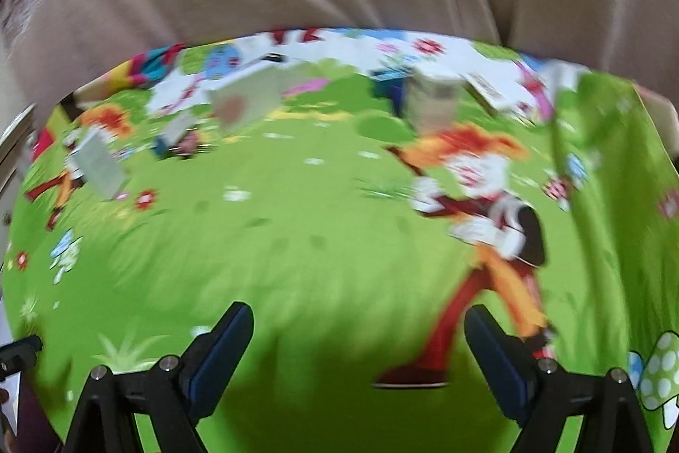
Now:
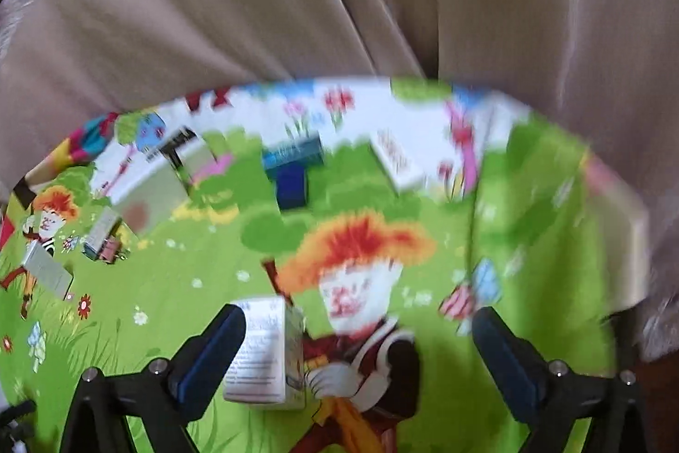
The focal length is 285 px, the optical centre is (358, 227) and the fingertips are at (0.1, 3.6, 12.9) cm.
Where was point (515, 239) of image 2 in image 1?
[592, 146]
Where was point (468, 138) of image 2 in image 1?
[539, 87]
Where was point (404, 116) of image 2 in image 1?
[487, 65]
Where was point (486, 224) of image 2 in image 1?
[568, 135]
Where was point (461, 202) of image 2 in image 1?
[541, 127]
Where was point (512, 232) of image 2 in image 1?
[589, 141]
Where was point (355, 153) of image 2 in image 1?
[450, 84]
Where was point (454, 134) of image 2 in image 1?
[528, 83]
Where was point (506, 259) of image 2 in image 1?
[588, 159]
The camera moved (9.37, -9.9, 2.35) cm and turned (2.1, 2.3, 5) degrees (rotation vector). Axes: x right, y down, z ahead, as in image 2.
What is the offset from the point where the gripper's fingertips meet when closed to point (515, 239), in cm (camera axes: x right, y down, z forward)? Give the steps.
Match in image 1: (592, 146)
Lens distortion: too large to triangulate
Estimated depth ≈ 18.3 cm
Right of the camera ≈ 11.3 cm
Down from the camera ≈ 0.9 cm
Offset = (right, down, depth) - fingertips = (11.3, 0.9, 18.3) - (0.1, 3.6, 12.9) = (11.2, -2.7, 5.4) cm
If I closed now, would that point be between the fingertips? no
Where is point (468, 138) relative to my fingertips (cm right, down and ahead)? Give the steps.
Match in image 1: (539, 87)
Lens distortion: too large to triangulate
Estimated depth ≈ 28.6 cm
Right of the camera ≈ 12.1 cm
Down from the camera ≈ -9.7 cm
Offset = (right, down, depth) - fingertips = (12.1, -9.7, 28.6) - (0.1, 3.6, 12.9) = (12.0, -13.3, 15.7) cm
If I closed now, would that point be between the fingertips? no
